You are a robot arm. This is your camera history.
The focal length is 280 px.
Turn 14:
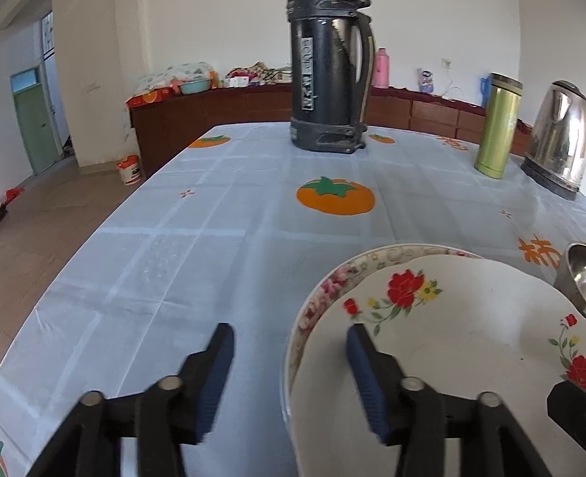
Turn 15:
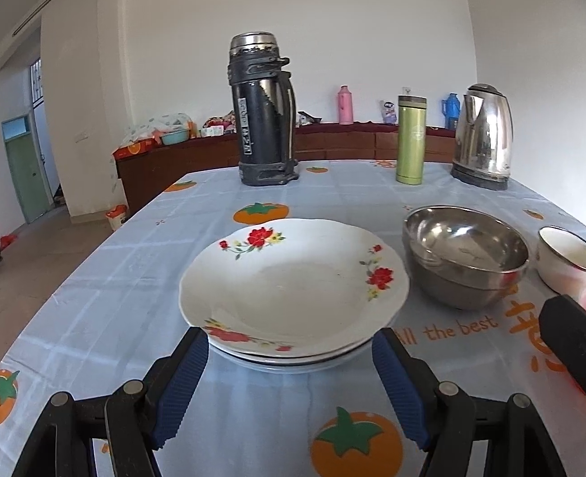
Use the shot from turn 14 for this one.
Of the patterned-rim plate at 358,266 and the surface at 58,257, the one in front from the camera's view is the patterned-rim plate at 358,266.
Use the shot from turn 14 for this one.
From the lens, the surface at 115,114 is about 2436mm away.
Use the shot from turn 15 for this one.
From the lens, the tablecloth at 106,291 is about 275mm away.
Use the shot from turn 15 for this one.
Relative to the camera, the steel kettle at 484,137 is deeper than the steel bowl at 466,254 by 267mm.
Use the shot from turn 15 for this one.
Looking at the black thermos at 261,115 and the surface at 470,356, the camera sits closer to the surface at 470,356.
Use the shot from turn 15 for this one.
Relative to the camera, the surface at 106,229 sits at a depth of 2649mm.
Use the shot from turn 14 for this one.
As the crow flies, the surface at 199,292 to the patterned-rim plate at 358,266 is 115mm.
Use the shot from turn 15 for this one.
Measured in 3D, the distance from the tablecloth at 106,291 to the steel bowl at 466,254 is 400mm.
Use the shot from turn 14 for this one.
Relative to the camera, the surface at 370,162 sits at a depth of 396mm.
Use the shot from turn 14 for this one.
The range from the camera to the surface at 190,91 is 2037mm.
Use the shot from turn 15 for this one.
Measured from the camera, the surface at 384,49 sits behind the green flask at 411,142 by 1524mm.
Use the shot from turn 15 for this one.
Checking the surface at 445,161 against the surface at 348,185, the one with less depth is the surface at 348,185.
